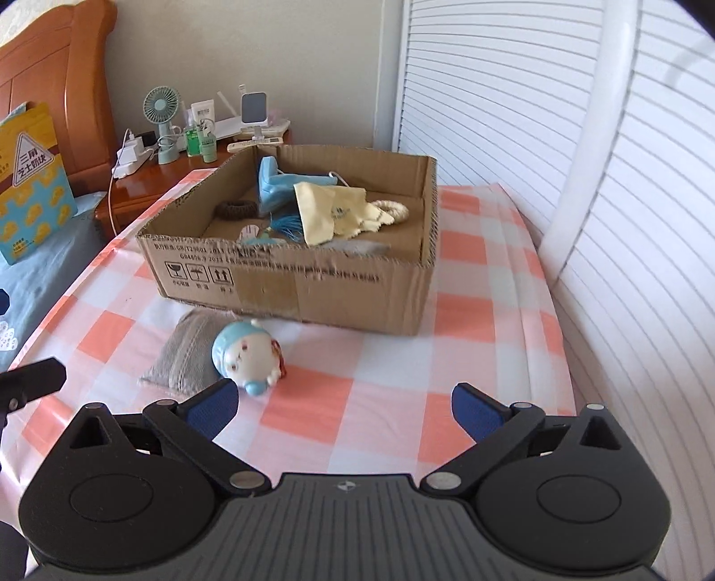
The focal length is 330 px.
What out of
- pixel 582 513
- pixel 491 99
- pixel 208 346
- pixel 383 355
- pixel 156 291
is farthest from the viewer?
pixel 491 99

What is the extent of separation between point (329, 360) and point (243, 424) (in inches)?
3.28

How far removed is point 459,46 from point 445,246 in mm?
502

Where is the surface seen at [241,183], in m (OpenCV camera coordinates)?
(-0.141, -0.168, 0.416)

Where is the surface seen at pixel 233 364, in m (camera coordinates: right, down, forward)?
(-0.076, 0.039, 0.213)

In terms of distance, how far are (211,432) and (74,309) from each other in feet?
1.071

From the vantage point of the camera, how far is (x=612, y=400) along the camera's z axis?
0.273 metres

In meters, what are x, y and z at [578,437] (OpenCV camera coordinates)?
(0.056, 0.032, 0.062)

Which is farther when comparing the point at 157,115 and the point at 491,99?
the point at 157,115

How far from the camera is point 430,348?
26.5 cm

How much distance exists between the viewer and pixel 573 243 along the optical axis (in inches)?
12.70

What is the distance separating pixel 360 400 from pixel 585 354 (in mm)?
290

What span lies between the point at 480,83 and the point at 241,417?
2.114 ft

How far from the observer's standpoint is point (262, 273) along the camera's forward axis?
0.250 meters

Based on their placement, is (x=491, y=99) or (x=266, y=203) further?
(x=491, y=99)

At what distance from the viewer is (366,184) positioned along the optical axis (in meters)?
0.433

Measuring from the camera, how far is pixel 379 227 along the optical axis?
13.89 inches

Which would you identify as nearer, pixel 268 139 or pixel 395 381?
pixel 395 381

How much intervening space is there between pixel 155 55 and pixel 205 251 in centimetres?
91.8

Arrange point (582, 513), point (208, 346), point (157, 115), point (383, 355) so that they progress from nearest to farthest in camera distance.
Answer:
point (582, 513)
point (208, 346)
point (383, 355)
point (157, 115)

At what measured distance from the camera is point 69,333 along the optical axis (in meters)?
0.268

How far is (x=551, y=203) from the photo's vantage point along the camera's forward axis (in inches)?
15.32

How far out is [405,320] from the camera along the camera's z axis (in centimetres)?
25.5
